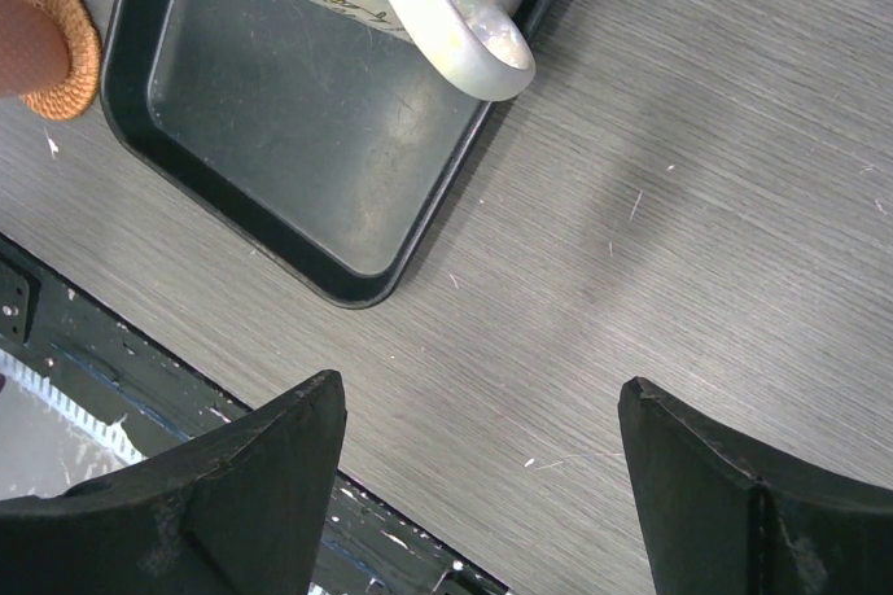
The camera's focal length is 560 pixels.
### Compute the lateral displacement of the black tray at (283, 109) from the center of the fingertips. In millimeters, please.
126 millimeters left.

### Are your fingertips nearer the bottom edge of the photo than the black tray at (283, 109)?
Yes.

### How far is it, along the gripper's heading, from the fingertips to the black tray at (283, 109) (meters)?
Approximately 0.239 meters.

